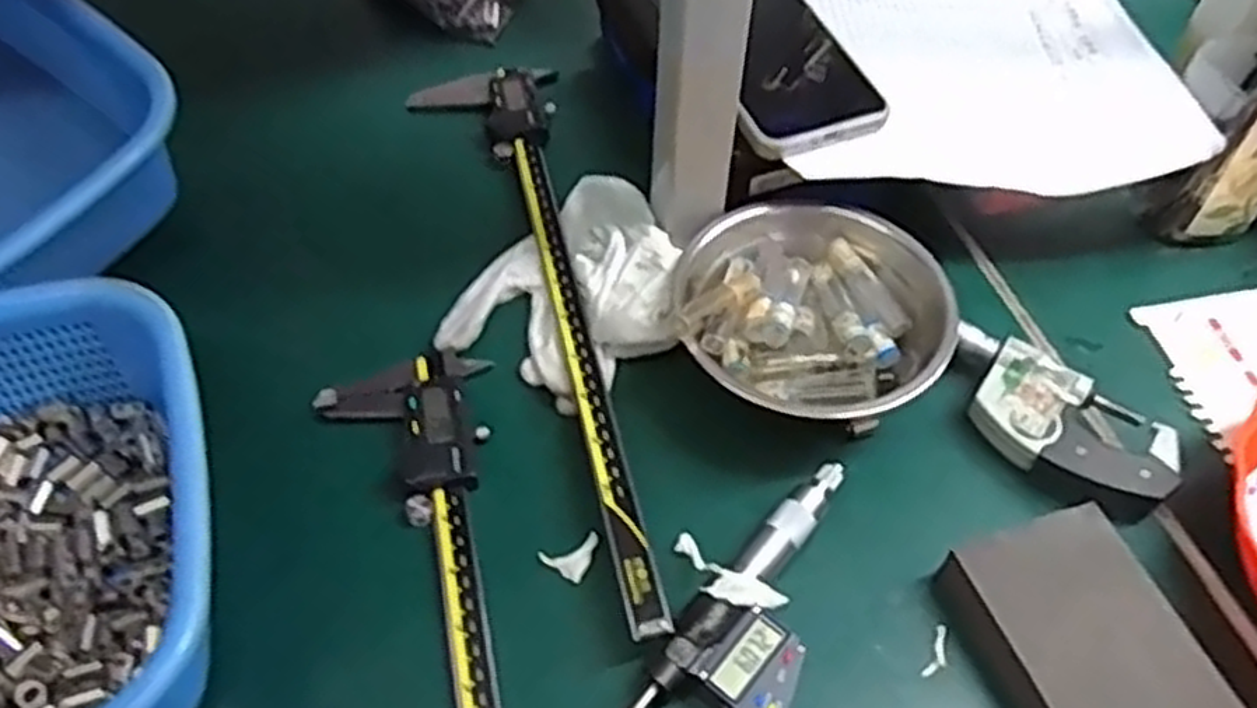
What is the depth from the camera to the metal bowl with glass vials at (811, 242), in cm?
46.9
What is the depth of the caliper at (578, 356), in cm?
49.8
